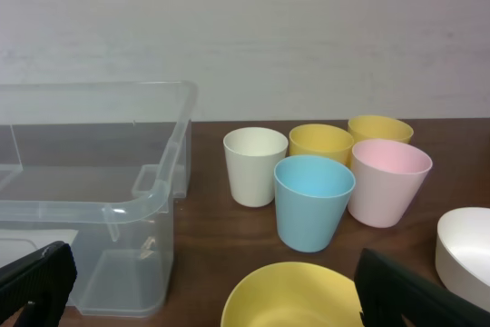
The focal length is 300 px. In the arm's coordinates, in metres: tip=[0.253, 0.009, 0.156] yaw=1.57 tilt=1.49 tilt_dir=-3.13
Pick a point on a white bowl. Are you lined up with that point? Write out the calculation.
White bowl: pixel (472, 254)
Spot straight below the gripper: below the image
Offset right in the image ≈ 0.250 m
Offset up in the image ≈ 0.148 m
Image right, in the arm's axes = (cos(yaw), sin(yaw)) = (cos(1.57), sin(1.57)) = (0.001, 1.000)
Image up, in the arm's axes = (-sin(yaw), cos(yaw)) = (-1.000, 0.001)
Move = offset right × image right + offset up × image up = 0.250 × (0.001, 1.000) + 0.148 × (-1.000, 0.001) = (-0.148, 0.250) m
New position = tip + move = (0.253, 0.009) + (-0.148, 0.250) = (0.105, 0.259) m
Length of the move = √((-0.148)² + 0.250²) = 0.291 m
Lined up (within 0.02 m)? 0.291 ≥ 0.02, so no
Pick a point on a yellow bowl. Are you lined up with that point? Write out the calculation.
Yellow bowl: pixel (291, 295)
Spot straight below the gripper: below the image
Offset right in the image ≈ 0.056 m
Offset up in the image ≈ 0.097 m
Image right, in the arm's axes = (cos(yaw), sin(yaw)) = (cos(1.57), sin(1.57)) = (0.001, 1.000)
Image up, in the arm's axes = (-sin(yaw), cos(yaw)) = (-1.000, 0.001)
Move = offset right × image right + offset up × image up = 0.056 × (0.001, 1.000) + 0.097 × (-1.000, 0.001) = (-0.097, 0.056) m
New position = tip + move = (0.253, 0.009) + (-0.097, 0.056) = (0.156, 0.065) m
Length of the move = √((-0.097)² + 0.056²) = 0.112 m
Lined up (within 0.02 m)? 0.112 ≥ 0.02, so no
